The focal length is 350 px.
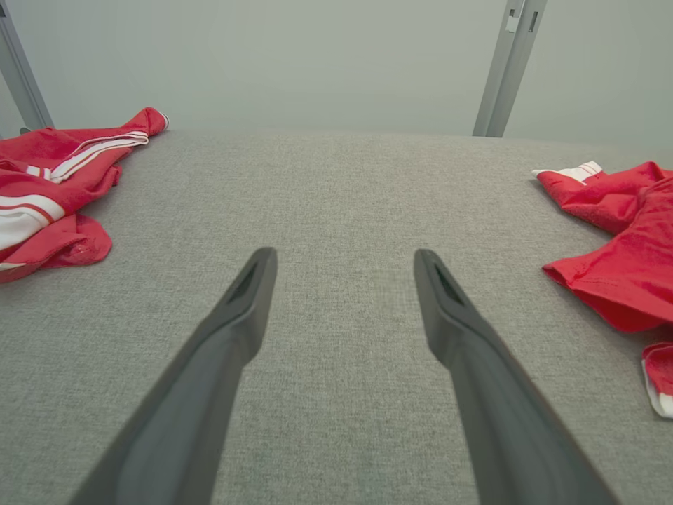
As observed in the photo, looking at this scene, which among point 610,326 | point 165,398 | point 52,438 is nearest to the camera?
point 165,398

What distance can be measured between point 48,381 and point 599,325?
0.319 m

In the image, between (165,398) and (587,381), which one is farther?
(587,381)

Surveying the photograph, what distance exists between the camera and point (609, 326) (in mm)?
213

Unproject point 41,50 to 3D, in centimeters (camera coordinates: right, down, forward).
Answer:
(-60.9, -41.8, 65.6)

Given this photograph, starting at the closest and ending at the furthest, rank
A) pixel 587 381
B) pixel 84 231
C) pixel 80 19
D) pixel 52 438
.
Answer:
pixel 52 438, pixel 587 381, pixel 84 231, pixel 80 19

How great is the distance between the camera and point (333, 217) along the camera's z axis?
0.283 meters

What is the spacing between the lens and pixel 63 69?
67.9 cm

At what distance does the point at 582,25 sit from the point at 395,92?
36.8cm

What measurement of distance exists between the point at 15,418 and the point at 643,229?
1.289ft

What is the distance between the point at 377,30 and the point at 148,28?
44.4 cm

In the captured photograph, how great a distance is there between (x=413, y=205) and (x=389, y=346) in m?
0.142

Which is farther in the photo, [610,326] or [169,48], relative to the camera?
[169,48]

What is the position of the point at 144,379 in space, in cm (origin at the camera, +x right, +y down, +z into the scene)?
(-10.2, 6.7, 18.0)

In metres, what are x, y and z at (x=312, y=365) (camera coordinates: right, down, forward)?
(-0.013, 0.062, 0.190)

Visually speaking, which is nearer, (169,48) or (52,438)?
(52,438)

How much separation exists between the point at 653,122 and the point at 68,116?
1.310m

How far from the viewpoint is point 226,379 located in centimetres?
7.1

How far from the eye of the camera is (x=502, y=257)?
0.253m

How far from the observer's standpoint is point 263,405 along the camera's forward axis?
0.573 ft

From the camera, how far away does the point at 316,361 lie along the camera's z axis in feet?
0.628

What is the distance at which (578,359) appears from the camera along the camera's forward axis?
7.76 inches

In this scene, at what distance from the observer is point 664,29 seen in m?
0.618
